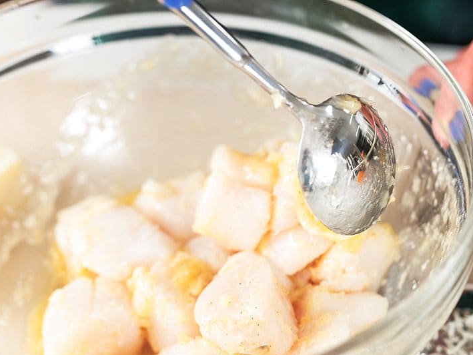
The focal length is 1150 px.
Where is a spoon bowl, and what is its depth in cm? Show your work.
Location: (345, 163)
Opposite edges: (337, 95), (352, 233)
Span in pixels = √((352 − 337)² + (233 − 95)²) = 139 px
Physical span ≈ 5.9 cm
Depth = focal length × physical span / span in pixels = 1150 × 5.9 / 139 = 48.8 cm
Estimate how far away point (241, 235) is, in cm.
50.9
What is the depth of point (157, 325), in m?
0.50
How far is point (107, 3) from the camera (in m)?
0.56
